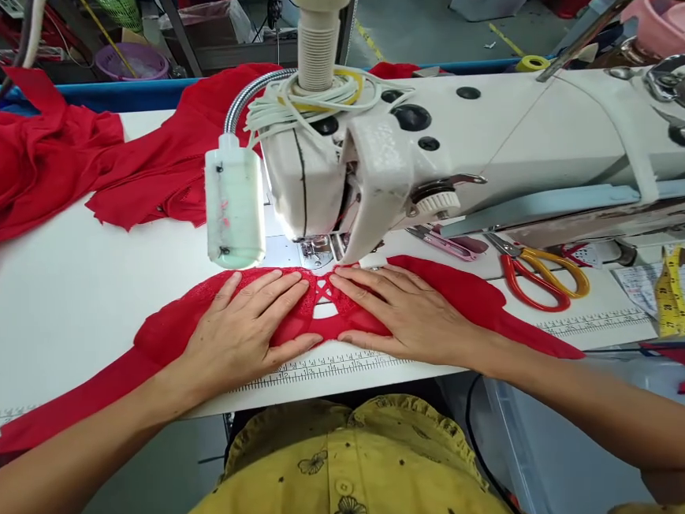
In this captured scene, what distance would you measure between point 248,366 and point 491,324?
0.269 m

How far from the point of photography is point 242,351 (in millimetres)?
218

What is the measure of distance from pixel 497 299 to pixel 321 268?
0.670ft

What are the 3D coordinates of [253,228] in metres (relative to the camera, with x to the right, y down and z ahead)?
(-0.043, -0.018, 0.114)

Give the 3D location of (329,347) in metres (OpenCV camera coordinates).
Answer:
(-0.015, 0.128, 0.267)

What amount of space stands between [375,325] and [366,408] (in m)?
0.206

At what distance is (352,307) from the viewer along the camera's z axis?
284mm

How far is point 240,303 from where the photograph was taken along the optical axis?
24.2 cm

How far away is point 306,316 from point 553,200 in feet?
0.770

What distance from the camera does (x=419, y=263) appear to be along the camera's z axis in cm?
31.1

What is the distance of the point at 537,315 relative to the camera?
12.87 inches

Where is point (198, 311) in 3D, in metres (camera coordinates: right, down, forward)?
(-0.153, 0.077, 0.247)

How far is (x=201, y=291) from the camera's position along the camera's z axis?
0.252 metres

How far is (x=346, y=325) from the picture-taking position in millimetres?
277

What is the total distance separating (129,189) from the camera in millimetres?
256

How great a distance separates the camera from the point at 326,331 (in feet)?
0.886
